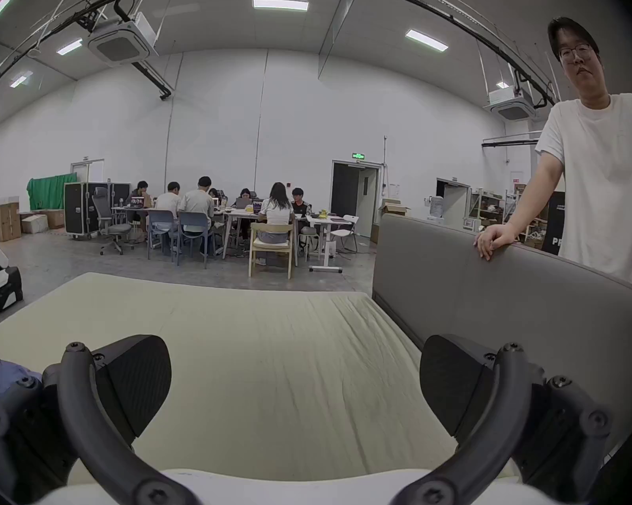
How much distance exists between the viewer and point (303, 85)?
201.24 inches

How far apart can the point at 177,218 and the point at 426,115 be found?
7712 millimetres

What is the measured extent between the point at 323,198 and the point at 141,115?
6037 mm

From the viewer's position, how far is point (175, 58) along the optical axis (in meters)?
4.041

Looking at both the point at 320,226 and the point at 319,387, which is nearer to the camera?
the point at 319,387

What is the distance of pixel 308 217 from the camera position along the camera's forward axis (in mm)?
3524

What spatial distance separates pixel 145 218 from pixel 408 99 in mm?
8231

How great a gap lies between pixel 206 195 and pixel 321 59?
5208 mm

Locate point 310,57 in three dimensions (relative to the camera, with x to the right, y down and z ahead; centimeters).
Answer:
(-2.4, -565.1, 489.0)

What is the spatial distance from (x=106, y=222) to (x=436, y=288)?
4.289 metres

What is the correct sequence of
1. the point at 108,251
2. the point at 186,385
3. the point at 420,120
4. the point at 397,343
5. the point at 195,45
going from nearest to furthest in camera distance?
the point at 186,385
the point at 397,343
the point at 108,251
the point at 195,45
the point at 420,120

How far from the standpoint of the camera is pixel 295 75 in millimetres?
4986

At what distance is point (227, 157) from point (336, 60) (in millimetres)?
4420

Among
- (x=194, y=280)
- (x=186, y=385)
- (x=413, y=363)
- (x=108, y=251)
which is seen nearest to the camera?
(x=186, y=385)

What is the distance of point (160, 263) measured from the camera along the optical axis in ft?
9.212

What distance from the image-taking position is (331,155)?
5772 millimetres

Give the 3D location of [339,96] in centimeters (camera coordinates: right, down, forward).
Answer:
(77.6, -439.7, 537.1)

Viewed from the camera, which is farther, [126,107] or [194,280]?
[126,107]

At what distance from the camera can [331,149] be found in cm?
573.5

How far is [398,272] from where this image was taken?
1.091m

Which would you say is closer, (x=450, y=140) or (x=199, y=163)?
(x=199, y=163)

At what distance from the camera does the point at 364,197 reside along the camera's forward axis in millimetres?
6879

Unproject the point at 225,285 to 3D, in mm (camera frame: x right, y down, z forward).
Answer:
(-1065, 403, 2505)
